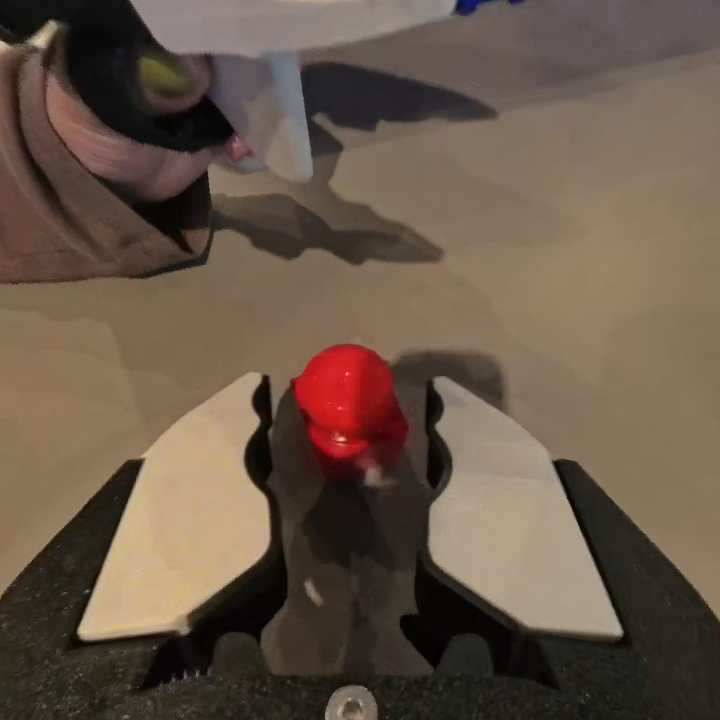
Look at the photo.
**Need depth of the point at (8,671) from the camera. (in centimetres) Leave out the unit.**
5.0

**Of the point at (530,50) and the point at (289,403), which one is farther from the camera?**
point at (530,50)

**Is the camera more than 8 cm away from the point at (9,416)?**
yep

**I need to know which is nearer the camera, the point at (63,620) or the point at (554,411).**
point at (63,620)

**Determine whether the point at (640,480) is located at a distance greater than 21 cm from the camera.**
nope

